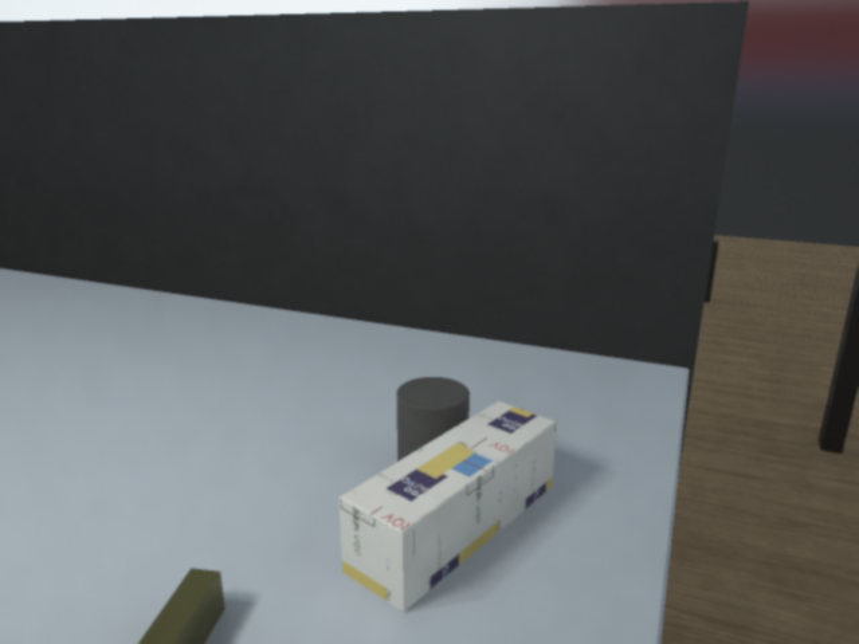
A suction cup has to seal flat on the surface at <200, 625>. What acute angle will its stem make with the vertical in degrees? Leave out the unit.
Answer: 90
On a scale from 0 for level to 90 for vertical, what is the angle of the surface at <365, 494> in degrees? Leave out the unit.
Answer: 0
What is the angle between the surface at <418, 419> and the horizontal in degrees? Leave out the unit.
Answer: 90
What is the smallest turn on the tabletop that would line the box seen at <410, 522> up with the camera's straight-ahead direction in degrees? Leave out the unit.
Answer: 40
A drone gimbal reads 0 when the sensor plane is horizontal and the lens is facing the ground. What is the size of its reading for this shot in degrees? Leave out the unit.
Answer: 70
